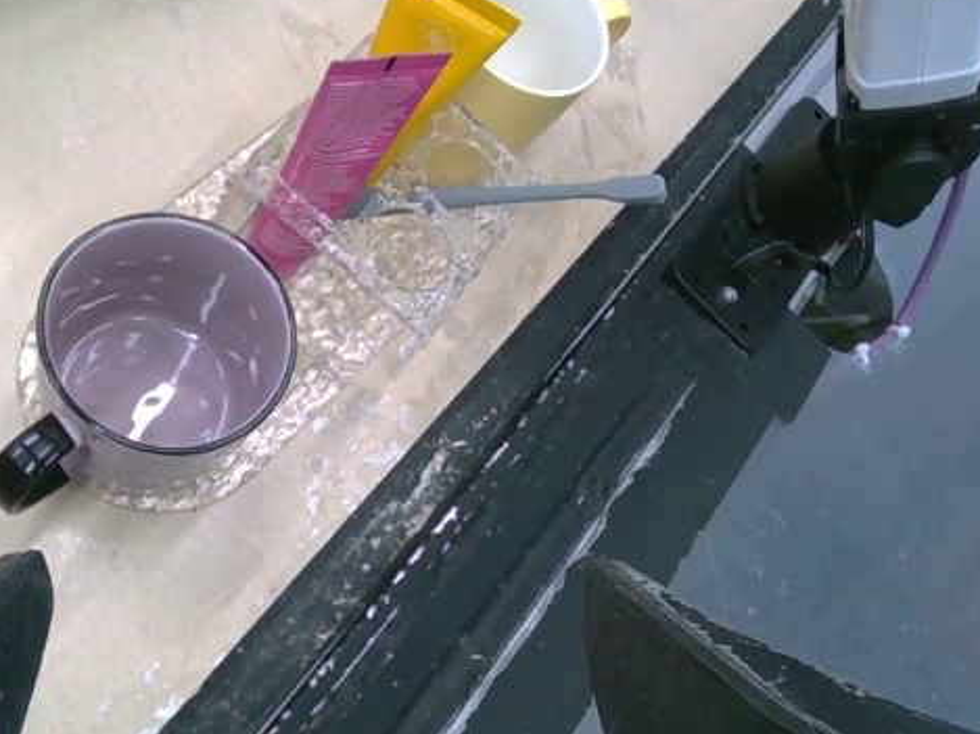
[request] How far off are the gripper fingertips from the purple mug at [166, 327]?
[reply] around 25.6 centimeters
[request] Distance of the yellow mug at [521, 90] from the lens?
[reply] around 37.8 centimeters
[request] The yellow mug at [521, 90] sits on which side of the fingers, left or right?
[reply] right
